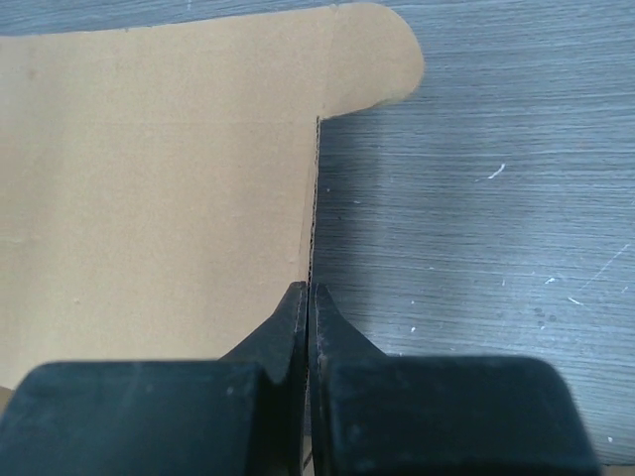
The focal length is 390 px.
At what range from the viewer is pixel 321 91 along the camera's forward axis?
0.255 metres

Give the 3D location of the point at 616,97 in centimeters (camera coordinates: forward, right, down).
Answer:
(22.5, 17.7, -8.4)

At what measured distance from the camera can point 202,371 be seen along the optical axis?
0.034 meters

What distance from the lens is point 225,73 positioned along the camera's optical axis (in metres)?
0.266

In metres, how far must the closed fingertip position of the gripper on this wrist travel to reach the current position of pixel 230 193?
0.126

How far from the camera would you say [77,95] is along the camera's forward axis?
11.28 inches

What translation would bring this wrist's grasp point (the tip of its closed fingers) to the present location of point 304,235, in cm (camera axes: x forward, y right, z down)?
(9.2, -0.3, -2.2)

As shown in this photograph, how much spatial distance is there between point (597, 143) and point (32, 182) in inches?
15.06

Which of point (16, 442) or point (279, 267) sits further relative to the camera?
point (279, 267)

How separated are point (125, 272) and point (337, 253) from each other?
5.69 inches

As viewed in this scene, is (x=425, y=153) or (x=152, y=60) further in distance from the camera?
(x=152, y=60)

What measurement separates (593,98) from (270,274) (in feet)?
0.718

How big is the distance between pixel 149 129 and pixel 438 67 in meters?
0.199

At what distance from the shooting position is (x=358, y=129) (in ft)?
0.862

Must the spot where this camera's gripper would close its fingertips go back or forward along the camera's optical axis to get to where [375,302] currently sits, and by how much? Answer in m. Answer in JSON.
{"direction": "forward", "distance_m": 0.109}

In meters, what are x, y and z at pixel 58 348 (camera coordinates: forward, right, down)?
(0.266, -0.176, 0.073)

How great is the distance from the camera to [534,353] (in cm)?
23.5

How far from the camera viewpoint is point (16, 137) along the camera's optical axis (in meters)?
0.295

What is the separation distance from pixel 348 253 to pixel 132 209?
0.152 meters

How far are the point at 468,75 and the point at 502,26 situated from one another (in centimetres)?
3.5

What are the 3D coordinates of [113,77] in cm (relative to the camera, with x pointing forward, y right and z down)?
(28.2, -14.5, -12.0)

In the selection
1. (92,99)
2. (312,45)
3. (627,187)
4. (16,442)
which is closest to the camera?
(16,442)

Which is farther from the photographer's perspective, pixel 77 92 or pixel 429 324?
pixel 77 92

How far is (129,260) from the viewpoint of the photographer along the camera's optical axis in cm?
26.3

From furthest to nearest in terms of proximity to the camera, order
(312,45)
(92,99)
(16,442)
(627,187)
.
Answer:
(92,99), (312,45), (627,187), (16,442)

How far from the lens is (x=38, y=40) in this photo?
0.299 meters

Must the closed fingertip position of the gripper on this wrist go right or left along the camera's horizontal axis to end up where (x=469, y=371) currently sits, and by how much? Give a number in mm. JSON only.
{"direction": "right", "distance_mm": 16}
